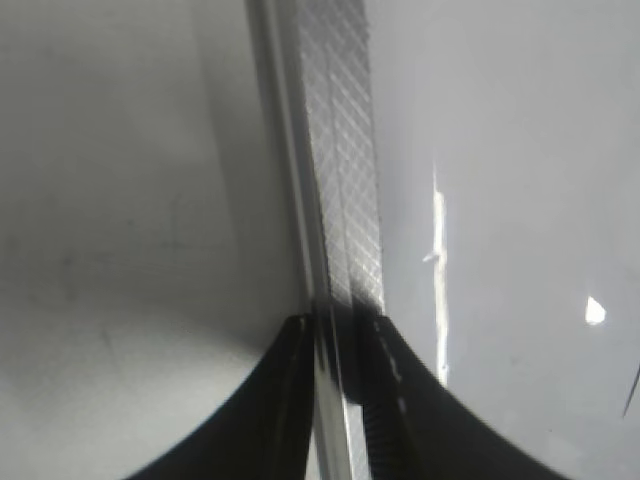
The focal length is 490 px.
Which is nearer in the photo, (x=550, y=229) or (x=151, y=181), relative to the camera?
(x=151, y=181)

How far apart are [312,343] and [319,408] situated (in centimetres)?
3.2

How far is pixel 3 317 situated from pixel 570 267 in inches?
5.82

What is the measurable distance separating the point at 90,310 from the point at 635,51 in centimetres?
15.1

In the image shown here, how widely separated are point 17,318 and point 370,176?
74mm

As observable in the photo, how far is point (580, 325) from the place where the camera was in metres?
0.16

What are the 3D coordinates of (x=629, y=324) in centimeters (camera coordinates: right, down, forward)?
(10.8, 3.5, 17.4)

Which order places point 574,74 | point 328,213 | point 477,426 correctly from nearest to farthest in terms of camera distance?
point 477,426, point 328,213, point 574,74

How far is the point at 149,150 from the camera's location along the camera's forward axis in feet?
0.30

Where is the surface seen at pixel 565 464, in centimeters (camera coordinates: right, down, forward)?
(9.4, 9.2, 19.1)

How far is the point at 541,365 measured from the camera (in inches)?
6.35

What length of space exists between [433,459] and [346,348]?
0.170 feet

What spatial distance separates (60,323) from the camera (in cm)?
9.6

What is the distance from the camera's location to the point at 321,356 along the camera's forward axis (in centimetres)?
12.1

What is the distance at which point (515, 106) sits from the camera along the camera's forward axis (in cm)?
12.5

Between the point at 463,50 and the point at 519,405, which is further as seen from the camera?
the point at 519,405

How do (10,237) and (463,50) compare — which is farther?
(463,50)

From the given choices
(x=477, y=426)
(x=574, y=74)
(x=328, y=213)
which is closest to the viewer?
(x=477, y=426)

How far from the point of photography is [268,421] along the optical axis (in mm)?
75

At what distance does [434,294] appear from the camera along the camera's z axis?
0.435ft

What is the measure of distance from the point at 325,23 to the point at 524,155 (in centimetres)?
6.7

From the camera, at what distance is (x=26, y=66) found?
79 mm

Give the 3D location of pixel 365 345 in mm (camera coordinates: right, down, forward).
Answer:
(10, 26, 107)
